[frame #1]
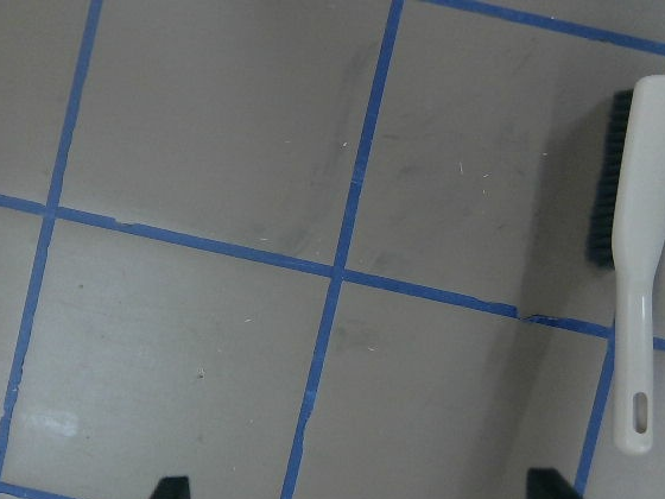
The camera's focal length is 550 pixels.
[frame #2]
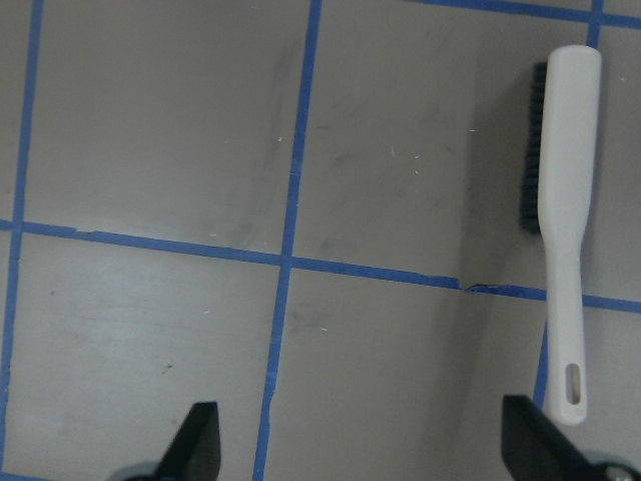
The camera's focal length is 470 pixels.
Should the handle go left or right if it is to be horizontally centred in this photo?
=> left
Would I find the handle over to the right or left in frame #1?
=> right
